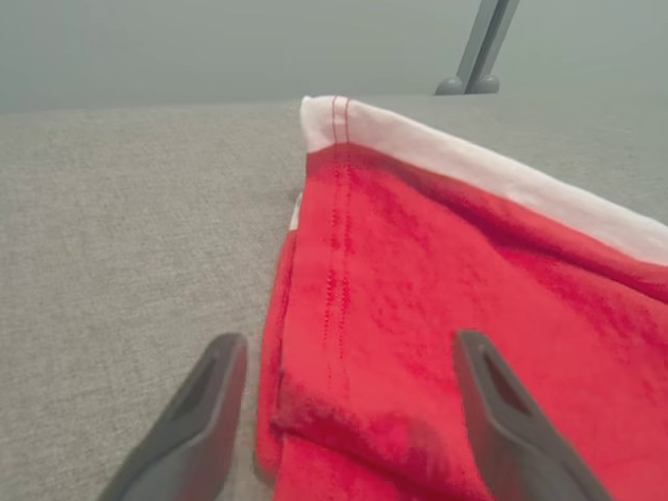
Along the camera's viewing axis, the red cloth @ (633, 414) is 5.9 inches out.
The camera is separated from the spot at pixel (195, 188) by 9.1 inches.
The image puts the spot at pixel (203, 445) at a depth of 3.2 inches.
